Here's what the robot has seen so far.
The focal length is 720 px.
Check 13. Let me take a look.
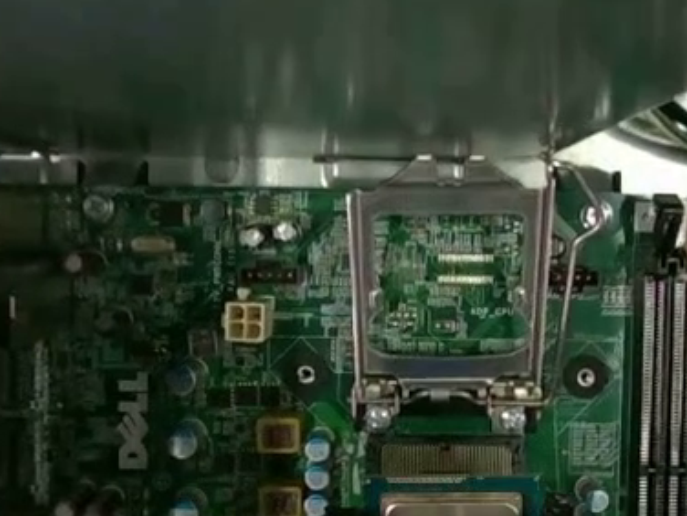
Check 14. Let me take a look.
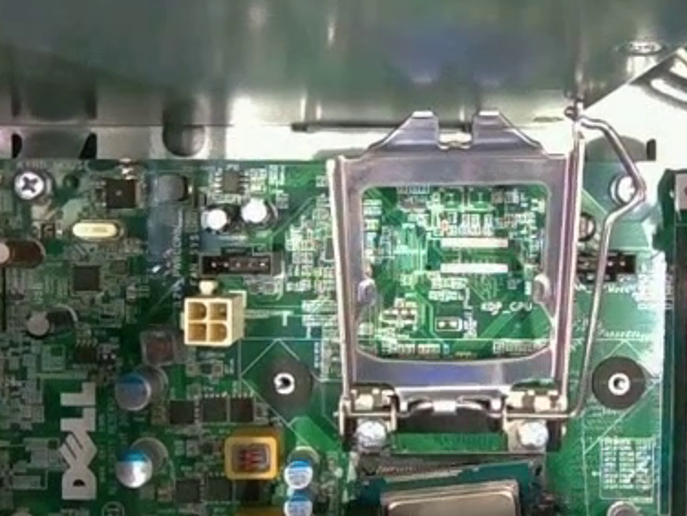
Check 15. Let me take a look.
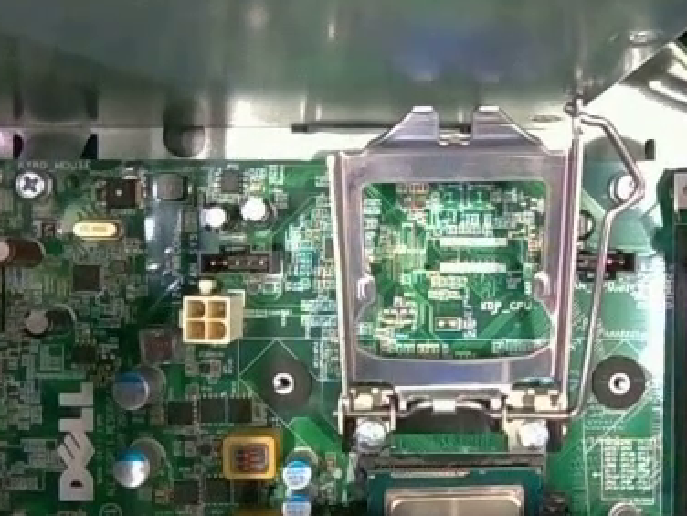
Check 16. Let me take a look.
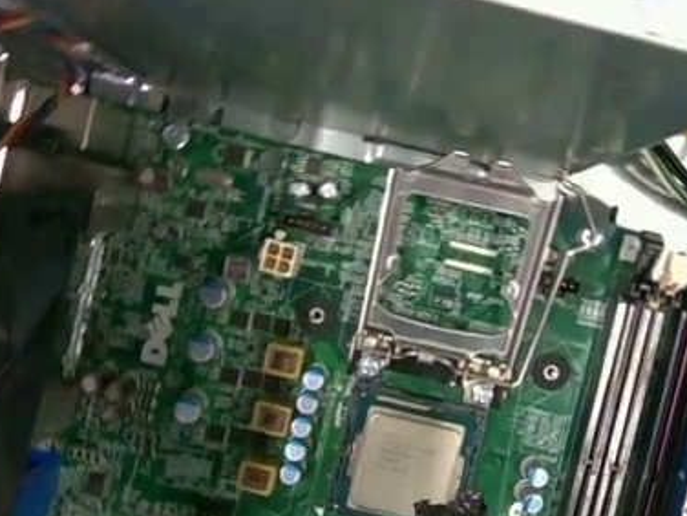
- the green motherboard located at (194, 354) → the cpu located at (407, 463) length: 7.3 cm.
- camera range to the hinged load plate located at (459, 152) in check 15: 13.6 cm.
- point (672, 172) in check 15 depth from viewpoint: 15.6 cm.
